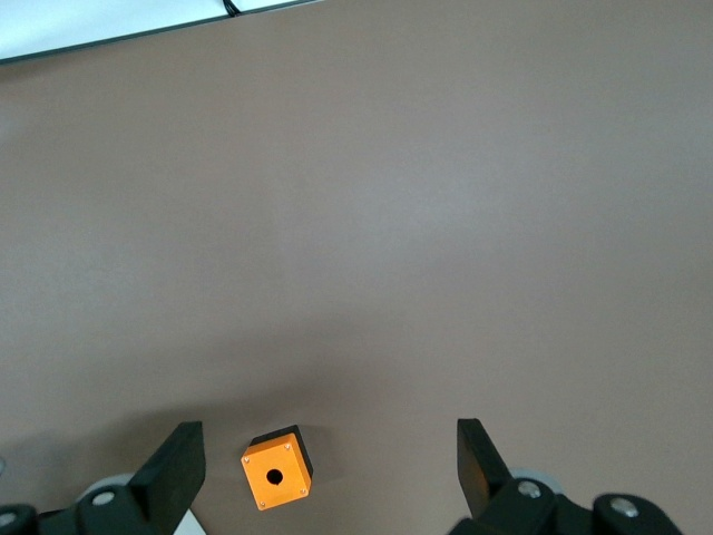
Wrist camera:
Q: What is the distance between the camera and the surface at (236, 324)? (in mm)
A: 634 mm
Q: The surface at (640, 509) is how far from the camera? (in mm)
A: 93 mm
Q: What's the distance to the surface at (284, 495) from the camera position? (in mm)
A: 588 mm
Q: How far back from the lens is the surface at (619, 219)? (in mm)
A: 615 mm
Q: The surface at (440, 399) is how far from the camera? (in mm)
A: 635 mm
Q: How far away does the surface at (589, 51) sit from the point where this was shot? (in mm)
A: 604 mm
